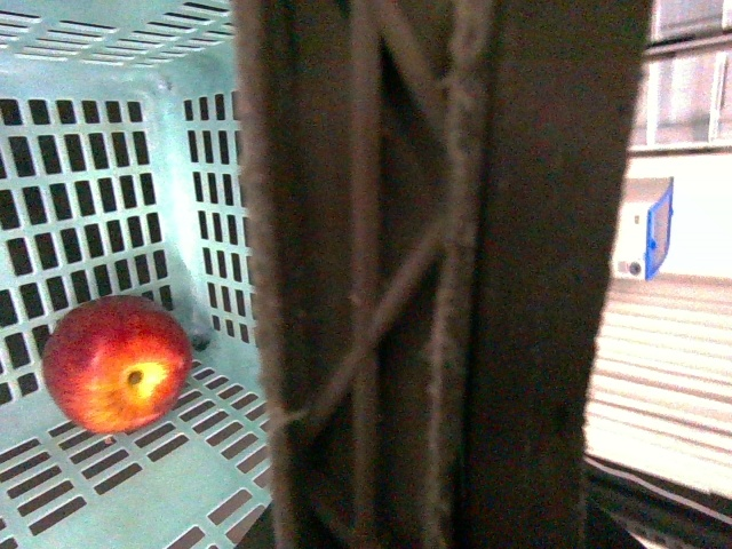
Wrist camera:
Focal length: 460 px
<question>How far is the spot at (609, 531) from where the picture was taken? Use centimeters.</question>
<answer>5.7 cm</answer>
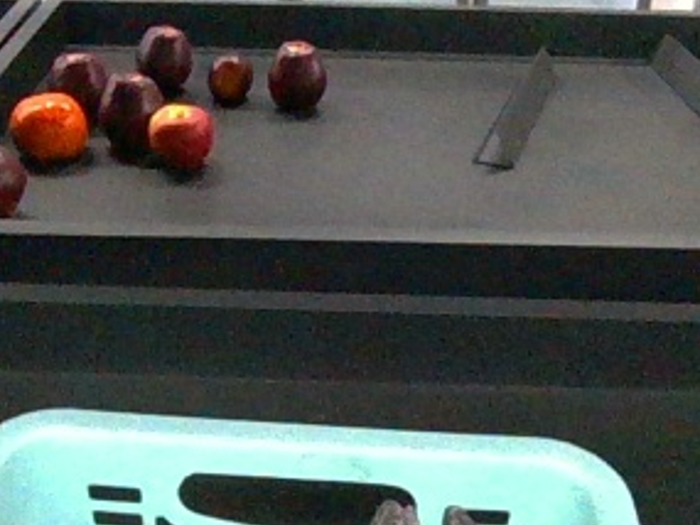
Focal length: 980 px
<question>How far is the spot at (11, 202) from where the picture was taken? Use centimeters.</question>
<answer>99.8 cm</answer>
